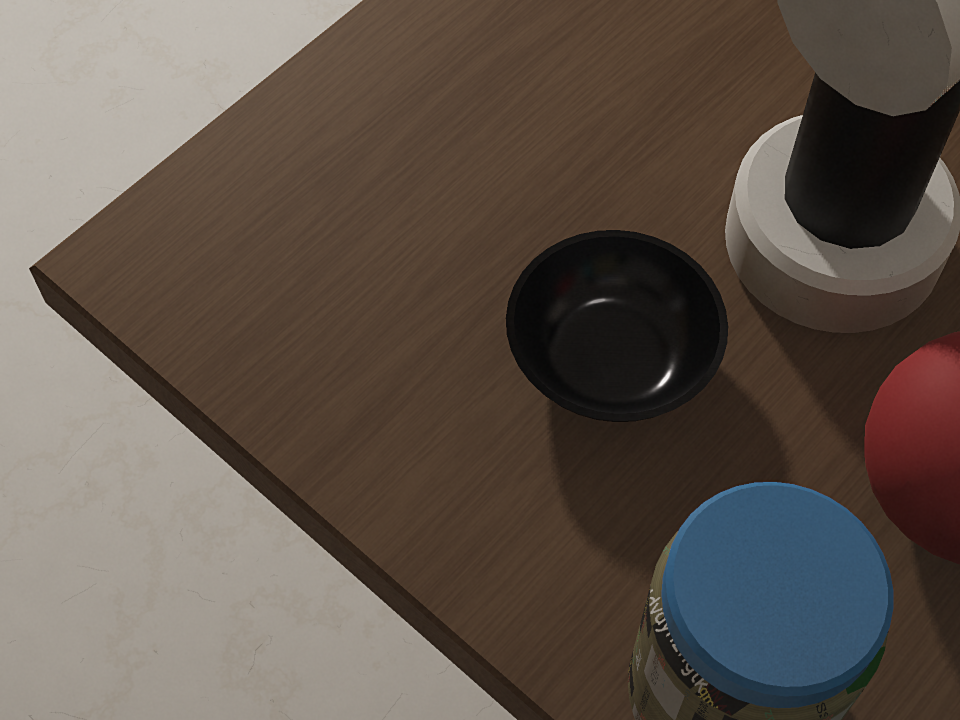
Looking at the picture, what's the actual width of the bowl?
roughly 8.1 centimetres
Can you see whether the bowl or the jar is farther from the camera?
the bowl
